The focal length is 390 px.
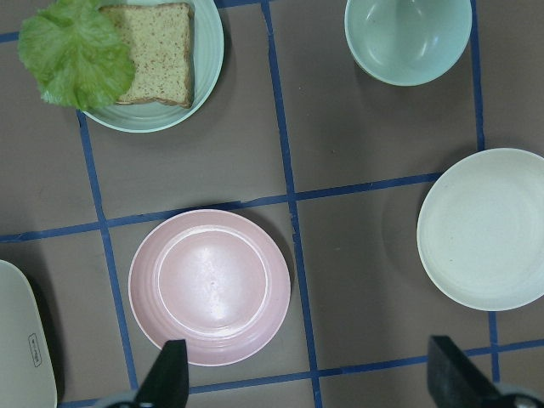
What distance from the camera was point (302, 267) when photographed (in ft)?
1.69

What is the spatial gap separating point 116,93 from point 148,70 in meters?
0.04

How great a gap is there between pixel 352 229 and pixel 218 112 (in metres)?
0.23

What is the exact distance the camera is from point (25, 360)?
0.47 meters

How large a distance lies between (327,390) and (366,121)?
1.192 feet

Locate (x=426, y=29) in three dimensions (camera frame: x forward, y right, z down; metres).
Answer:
(0.466, 0.179, -0.207)

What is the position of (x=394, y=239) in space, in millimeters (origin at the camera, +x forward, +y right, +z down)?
(510, 154, 47)

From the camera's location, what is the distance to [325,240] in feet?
1.68

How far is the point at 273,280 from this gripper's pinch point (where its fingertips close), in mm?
358

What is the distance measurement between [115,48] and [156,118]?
0.288 feet

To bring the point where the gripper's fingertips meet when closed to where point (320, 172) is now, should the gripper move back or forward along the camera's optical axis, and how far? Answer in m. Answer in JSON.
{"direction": "forward", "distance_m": 0.339}

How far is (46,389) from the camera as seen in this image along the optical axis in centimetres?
50.0

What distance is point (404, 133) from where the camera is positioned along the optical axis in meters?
0.49

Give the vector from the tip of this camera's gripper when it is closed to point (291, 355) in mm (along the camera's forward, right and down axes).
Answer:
(369, 9, 147)

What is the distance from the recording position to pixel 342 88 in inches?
19.18

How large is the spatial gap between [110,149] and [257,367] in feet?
1.14

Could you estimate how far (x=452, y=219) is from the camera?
0.50 meters

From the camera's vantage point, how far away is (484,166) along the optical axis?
0.48 m

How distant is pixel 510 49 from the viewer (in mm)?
481

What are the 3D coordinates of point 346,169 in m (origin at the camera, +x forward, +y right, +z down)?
(0.499, 0.090, -0.043)

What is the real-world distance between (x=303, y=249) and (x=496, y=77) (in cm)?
32.2

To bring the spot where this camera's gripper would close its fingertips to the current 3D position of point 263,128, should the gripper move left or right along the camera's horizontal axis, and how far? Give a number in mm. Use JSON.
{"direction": "left", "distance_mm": 28}
